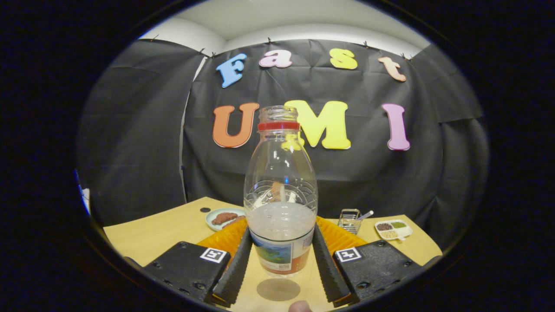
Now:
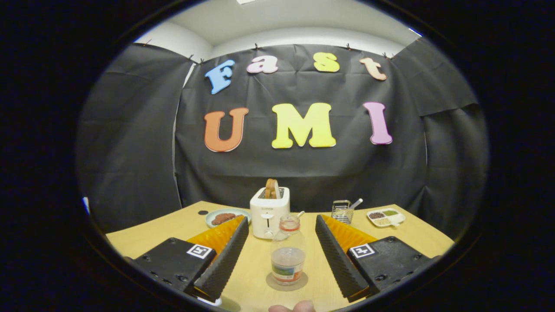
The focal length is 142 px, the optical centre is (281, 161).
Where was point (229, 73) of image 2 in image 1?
[240, 67]
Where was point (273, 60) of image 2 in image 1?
[287, 54]
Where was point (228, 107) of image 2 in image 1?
[238, 102]
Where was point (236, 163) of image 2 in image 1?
[244, 160]
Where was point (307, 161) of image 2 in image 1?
[318, 163]
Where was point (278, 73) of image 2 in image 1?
[292, 68]
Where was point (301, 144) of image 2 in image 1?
[313, 144]
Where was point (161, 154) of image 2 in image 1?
[168, 148]
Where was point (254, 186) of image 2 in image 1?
[261, 185]
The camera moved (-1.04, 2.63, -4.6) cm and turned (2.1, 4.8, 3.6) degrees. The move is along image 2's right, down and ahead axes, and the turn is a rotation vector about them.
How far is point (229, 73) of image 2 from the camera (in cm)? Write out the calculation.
In image 1: (240, 67)
Lens distortion: too large to triangulate
Depth ≈ 89.6 cm
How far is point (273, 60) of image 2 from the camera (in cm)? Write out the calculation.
In image 1: (287, 54)
Lens distortion: too large to triangulate
Depth ≈ 83.4 cm
